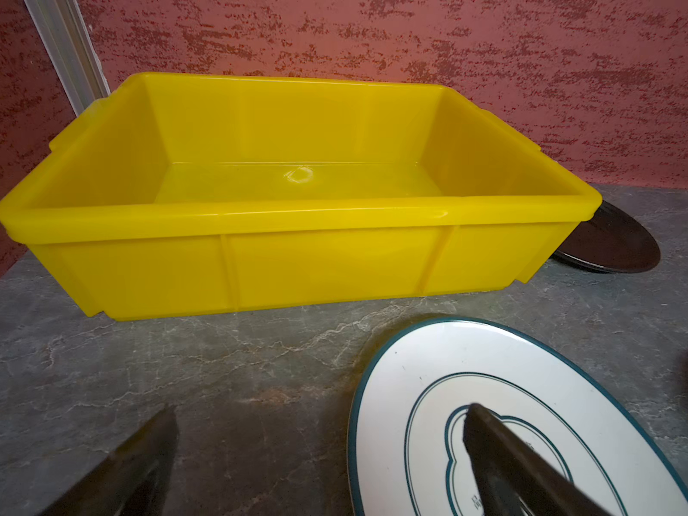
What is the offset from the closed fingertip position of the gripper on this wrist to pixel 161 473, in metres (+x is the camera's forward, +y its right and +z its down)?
(-0.012, -0.046, 0.009)

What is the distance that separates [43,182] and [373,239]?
0.193 m

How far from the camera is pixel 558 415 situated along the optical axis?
0.663ft

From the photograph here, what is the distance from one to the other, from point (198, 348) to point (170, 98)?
10.08 inches

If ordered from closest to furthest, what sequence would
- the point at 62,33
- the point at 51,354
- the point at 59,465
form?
1. the point at 59,465
2. the point at 51,354
3. the point at 62,33

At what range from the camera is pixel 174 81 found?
29.0 centimetres

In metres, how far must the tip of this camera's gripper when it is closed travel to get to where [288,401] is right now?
0.102

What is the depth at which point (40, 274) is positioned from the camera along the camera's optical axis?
0.219m

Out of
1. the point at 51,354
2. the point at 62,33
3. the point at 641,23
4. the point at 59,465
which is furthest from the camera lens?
the point at 641,23

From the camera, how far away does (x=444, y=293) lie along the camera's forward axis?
0.861 ft

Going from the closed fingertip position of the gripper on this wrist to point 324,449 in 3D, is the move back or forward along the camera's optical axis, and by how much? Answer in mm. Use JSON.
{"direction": "forward", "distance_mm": 77}

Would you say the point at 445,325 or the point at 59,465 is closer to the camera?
the point at 59,465

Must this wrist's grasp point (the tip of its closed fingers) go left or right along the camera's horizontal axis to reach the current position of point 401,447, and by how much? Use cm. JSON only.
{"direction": "right", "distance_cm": 4.1}

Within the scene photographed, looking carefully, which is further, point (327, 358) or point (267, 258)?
point (327, 358)

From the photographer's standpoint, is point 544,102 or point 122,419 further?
point 544,102

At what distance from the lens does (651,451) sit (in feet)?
0.604

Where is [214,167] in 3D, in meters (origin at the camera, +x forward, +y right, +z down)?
(0.345, -0.161, -0.104)

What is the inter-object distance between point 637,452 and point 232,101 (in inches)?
16.44

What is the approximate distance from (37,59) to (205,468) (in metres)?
0.425

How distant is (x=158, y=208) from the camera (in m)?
0.141

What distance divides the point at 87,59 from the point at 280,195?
28.3 cm

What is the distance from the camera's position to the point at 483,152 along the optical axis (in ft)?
1.004

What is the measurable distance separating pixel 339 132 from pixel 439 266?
21.2 centimetres

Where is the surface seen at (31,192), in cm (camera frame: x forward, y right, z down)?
(14.3, -16.9, -3.3)

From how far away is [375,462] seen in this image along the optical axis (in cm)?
16.0

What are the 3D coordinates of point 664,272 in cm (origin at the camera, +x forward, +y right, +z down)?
(33.4, 33.5, 1.4)

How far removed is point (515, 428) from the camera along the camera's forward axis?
0.629 ft
